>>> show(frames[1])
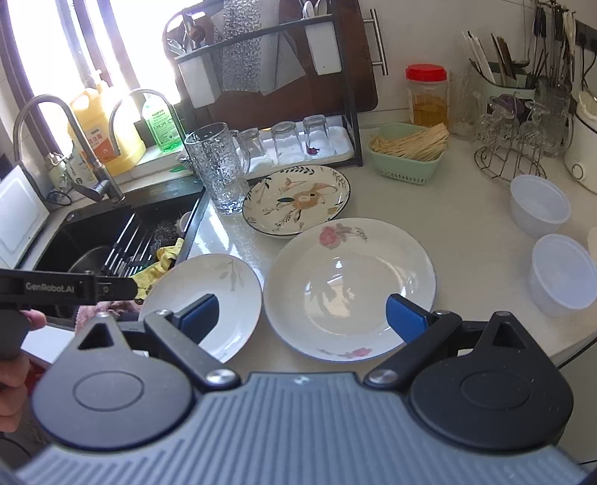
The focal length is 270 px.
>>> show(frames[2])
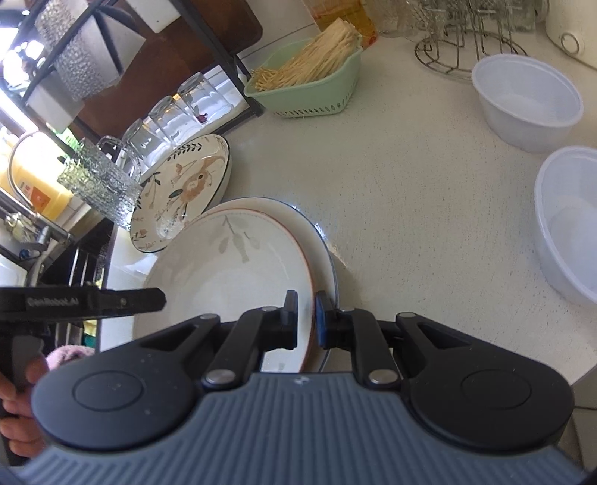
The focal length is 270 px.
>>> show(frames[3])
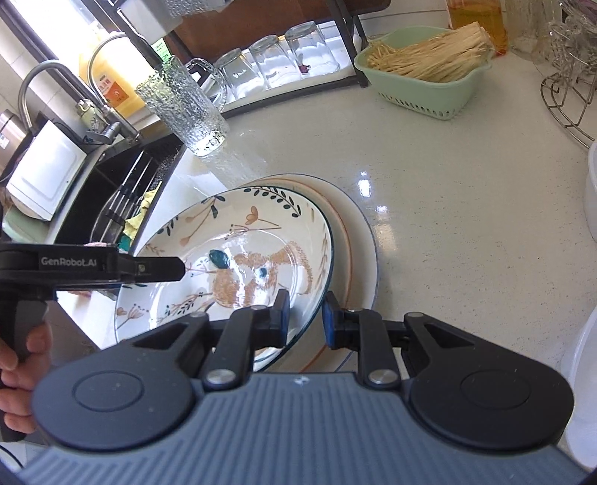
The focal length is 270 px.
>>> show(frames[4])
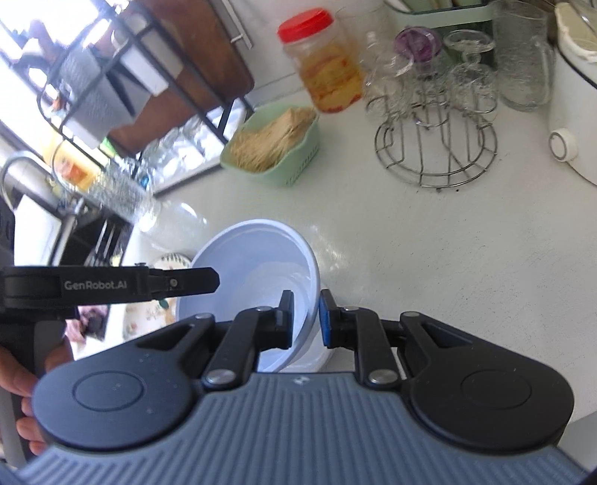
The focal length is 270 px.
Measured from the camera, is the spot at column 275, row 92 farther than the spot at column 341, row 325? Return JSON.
{"value": true}
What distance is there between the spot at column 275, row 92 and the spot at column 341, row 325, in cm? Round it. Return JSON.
{"value_cm": 55}
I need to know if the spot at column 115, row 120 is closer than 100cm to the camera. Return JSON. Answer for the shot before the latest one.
{"value": true}
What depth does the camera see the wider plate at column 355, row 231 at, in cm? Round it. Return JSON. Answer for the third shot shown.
{"value_cm": 18}
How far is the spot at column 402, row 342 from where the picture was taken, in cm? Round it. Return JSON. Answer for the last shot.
{"value_cm": 8}
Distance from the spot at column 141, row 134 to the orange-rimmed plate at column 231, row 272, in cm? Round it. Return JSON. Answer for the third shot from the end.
{"value_cm": 37}
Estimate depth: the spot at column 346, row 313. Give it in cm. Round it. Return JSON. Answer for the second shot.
{"value_cm": 10}
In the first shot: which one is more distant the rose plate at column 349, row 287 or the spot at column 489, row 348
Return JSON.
{"value": "rose plate at column 349, row 287"}
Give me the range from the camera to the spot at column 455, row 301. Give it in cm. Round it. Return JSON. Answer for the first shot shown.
{"value_cm": 29}
